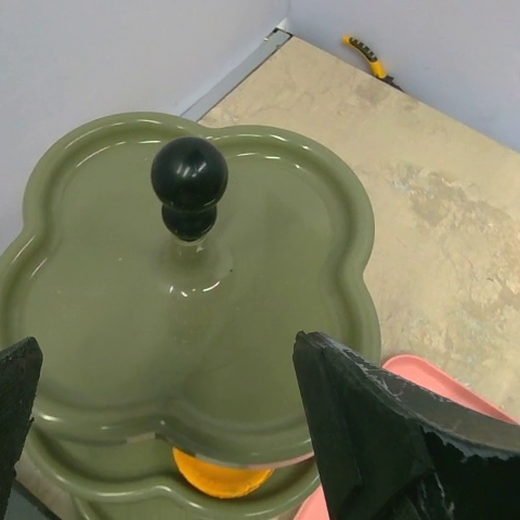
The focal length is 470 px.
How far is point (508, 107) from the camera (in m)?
0.616
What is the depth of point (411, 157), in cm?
59.8
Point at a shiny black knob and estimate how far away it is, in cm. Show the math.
Pixel: (187, 165)
Endpoints: (158, 197), (227, 177)
Apparent span = sqrt((227 - 158)^2 + (197 - 177)^2) = 72 px
Real span ≈ 2.7 cm
Depth = focal length * real span / apparent span = 470 * 2.7 / 72 = 17.6 cm
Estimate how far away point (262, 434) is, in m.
0.195
